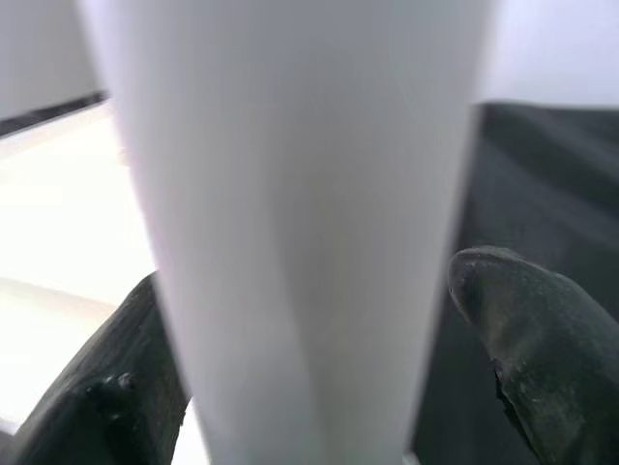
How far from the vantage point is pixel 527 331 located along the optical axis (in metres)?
0.070

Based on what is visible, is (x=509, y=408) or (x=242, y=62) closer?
(x=242, y=62)

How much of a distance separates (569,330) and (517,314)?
1.1 centimetres

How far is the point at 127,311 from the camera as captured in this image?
6.8cm

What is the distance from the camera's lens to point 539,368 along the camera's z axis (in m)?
0.066

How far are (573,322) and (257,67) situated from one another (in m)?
0.062

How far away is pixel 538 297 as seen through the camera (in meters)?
0.068

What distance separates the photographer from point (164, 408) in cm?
6.7

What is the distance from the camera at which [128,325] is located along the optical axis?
65 mm

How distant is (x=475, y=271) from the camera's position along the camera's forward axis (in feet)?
0.273

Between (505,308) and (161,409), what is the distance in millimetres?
66

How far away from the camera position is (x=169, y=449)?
6.8cm

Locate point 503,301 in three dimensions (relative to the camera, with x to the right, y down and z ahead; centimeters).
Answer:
(3.9, 1.5, 7.7)

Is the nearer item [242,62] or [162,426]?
[242,62]

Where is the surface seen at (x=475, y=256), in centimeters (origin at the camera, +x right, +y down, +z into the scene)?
(3.8, 0.6, 8.7)

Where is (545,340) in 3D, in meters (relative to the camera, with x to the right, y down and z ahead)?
(0.040, 0.019, 0.066)

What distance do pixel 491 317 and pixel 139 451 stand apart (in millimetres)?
70

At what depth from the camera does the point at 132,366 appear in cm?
6.0

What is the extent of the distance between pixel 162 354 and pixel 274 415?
0.070 ft
